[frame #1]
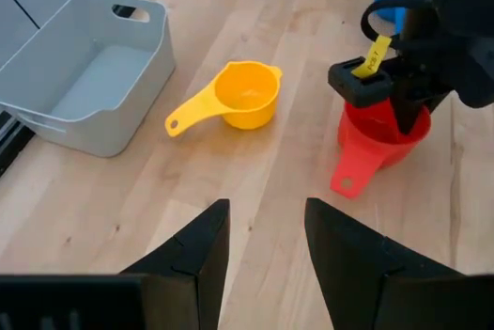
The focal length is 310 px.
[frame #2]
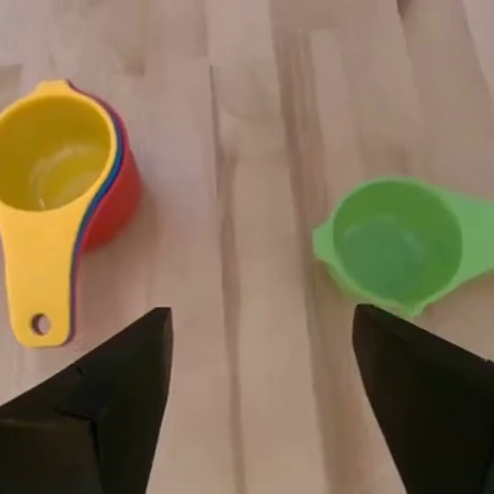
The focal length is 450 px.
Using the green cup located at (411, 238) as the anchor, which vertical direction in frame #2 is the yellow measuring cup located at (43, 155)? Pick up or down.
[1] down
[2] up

2

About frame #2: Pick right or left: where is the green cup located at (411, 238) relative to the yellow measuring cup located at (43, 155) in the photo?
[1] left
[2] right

2

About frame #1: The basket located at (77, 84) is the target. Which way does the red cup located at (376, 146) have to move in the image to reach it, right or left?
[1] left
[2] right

1

